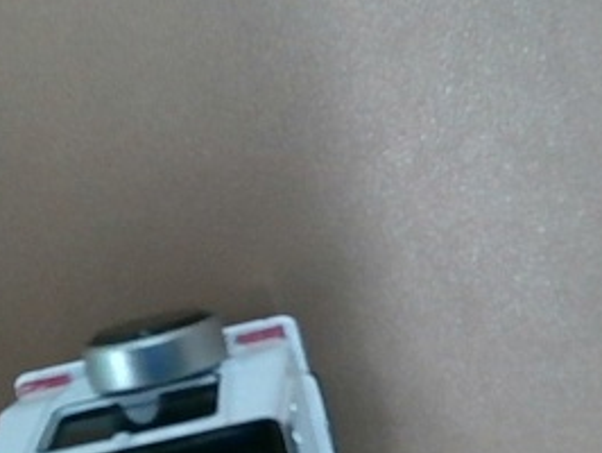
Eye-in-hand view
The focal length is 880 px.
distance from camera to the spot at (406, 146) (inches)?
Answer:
roughly 6.4 in
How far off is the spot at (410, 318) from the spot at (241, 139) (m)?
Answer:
roughly 0.046 m
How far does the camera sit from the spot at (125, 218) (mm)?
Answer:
roughly 161 mm
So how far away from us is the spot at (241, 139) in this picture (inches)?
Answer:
roughly 6.3 in
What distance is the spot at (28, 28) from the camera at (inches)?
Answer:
roughly 6.3 in
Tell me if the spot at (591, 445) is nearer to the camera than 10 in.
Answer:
yes
